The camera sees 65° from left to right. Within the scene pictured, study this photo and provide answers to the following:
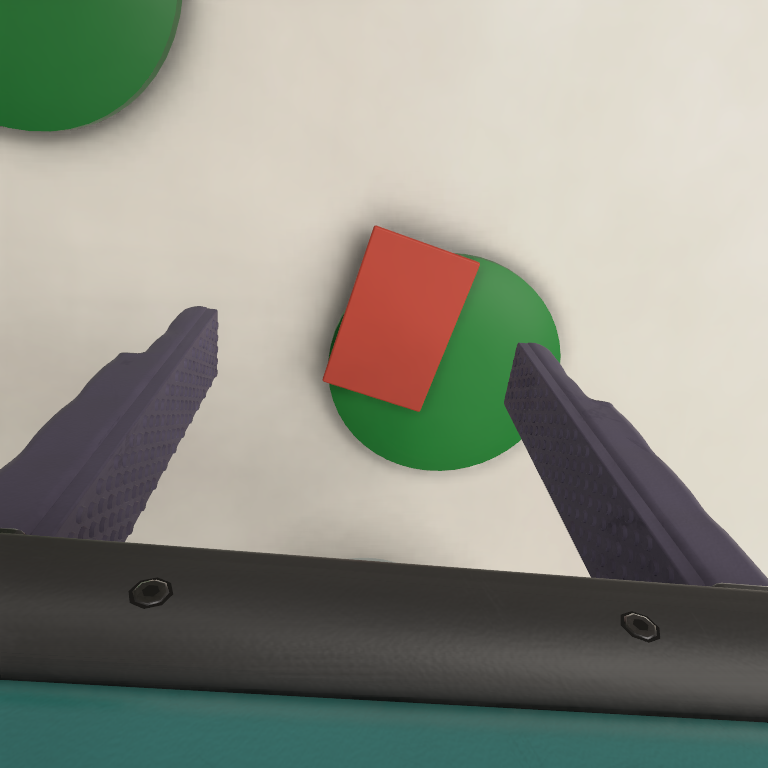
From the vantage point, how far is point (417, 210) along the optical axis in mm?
262

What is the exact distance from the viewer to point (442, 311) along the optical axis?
10.40 inches

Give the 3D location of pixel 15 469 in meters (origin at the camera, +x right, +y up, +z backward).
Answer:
(-0.064, -0.015, -0.104)

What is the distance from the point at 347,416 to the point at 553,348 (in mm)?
102

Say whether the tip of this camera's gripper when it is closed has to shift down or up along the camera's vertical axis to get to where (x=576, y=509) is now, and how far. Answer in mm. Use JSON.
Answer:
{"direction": "down", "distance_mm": 39}

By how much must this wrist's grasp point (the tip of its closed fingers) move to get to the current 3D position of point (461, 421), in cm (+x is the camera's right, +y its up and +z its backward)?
(4.3, -2.7, -8.2)

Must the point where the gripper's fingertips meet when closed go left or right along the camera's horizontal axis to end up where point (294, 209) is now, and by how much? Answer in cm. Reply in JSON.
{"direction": "left", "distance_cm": 3.3}

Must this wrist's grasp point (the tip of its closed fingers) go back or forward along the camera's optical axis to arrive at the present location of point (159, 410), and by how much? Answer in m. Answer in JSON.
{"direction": "back", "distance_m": 0.066}

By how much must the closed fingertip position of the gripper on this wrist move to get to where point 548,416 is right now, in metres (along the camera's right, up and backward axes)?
(0.052, -0.018, 0.039)

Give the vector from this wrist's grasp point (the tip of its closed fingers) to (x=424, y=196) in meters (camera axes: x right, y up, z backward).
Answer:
(0.023, 0.072, -0.052)

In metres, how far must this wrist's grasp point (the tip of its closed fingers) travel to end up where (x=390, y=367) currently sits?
0.066

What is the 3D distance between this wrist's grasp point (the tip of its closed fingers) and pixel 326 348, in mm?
82

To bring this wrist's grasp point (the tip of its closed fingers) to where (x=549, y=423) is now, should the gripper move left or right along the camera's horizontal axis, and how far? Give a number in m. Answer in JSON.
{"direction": "right", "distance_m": 0.052}

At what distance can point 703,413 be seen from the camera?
0.309 metres

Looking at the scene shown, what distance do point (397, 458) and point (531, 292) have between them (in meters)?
0.103

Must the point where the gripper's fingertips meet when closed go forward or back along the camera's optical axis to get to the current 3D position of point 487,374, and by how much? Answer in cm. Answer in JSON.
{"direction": "forward", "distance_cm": 7.2}

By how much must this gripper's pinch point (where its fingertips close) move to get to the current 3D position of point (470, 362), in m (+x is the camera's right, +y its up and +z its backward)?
(0.046, 0.001, -0.069)

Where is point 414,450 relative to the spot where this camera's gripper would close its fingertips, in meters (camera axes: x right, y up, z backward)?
(0.021, -0.042, -0.088)

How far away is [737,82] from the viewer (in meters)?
0.246

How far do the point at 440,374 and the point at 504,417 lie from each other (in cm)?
3.9
